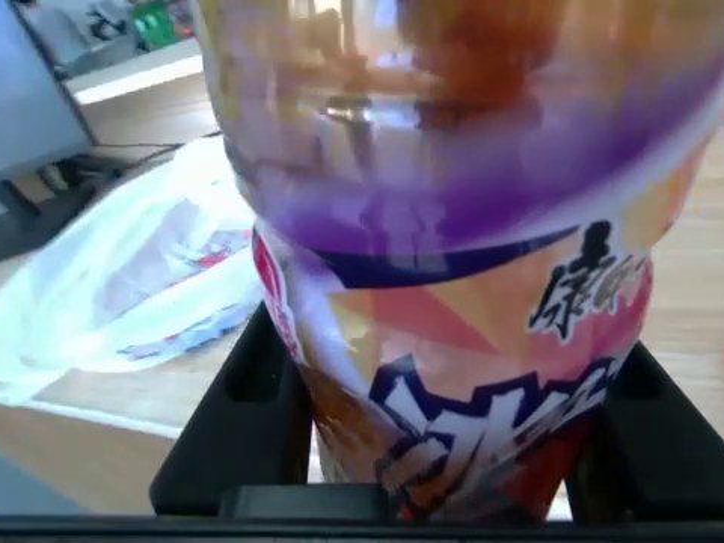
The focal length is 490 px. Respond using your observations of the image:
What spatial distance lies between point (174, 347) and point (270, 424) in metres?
0.41

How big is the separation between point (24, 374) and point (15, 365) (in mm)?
20

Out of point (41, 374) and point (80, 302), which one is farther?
point (80, 302)

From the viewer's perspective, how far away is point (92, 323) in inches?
22.21

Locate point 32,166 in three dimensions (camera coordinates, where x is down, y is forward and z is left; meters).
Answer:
(-0.168, 0.813, 0.525)

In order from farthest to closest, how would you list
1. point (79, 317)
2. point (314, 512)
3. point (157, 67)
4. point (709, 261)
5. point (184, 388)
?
point (157, 67), point (79, 317), point (184, 388), point (709, 261), point (314, 512)

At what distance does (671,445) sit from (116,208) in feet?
2.09

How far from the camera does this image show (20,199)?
900 mm

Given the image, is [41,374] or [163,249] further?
[163,249]

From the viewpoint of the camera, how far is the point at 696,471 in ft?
0.21

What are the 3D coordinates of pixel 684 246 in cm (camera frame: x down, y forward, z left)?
(-1.8, 34.7, -23.6)

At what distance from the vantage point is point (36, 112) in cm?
76.3

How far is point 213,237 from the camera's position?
2.027 ft

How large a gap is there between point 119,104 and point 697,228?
90.3 centimetres

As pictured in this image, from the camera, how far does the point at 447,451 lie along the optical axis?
0.07 m

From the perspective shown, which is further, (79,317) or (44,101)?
(44,101)

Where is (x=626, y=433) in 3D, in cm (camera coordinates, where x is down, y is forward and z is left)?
(2.4, 7.2, -4.0)

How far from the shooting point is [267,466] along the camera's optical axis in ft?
0.23

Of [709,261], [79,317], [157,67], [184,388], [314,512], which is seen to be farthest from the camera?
[157,67]

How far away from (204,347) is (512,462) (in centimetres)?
42.1

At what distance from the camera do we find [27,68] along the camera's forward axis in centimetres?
73.3

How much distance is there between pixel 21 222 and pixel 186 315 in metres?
0.68

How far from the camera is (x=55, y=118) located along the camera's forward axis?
2.509 ft
